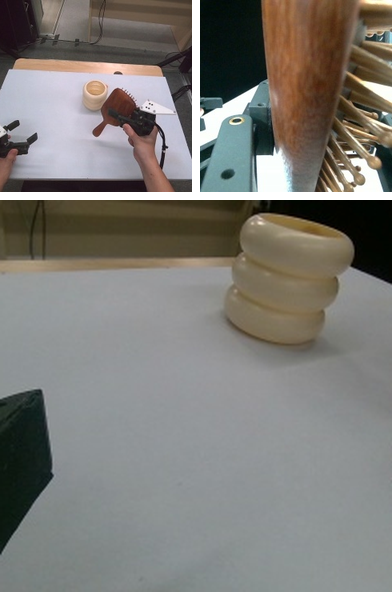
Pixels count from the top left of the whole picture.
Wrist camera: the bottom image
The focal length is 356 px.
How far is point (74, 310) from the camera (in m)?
0.330
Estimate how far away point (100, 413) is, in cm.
22.3
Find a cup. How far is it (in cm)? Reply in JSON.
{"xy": [291, 277], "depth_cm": 30.6}
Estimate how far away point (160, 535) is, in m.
0.164
